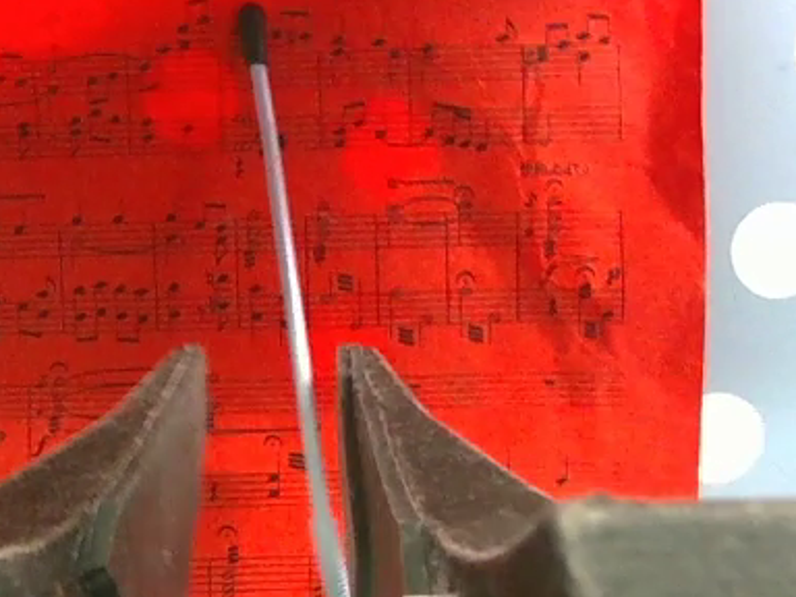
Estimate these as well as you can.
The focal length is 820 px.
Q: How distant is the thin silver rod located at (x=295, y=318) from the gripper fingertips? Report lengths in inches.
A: 1.0 in
